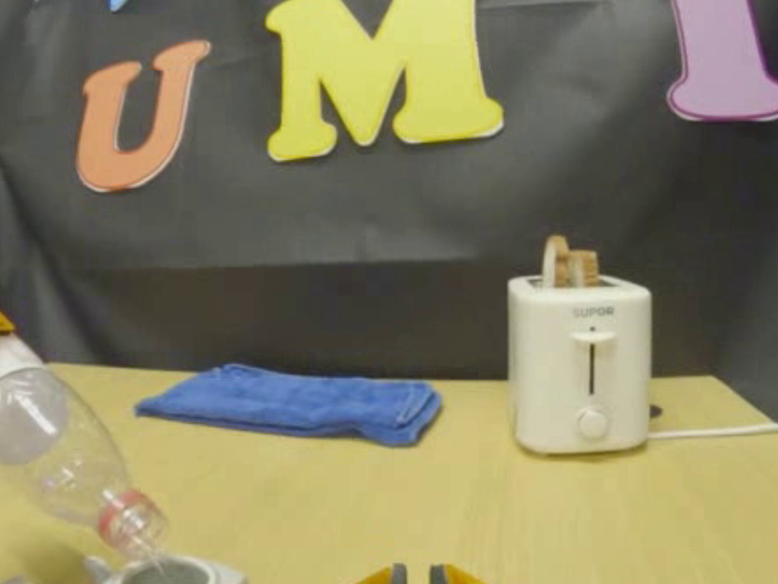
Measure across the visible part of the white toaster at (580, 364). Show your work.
Physical size: about 12.7 cm
Opposite edges: (509, 364), (650, 364)
Size in pixels = 650 - 509 = 141 px
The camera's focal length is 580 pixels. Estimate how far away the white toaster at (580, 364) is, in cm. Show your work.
Depth = focal length * physical size / size in pixels = 580 * 12.7 / 141 = 52.2 cm
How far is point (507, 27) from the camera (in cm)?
65.5
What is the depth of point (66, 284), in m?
1.080
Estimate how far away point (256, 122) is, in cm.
84.1
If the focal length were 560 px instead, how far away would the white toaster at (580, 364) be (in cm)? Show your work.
Depth = focal length * physical size / size in pixels = 560 * 12.7 / 141 = 50.4 cm
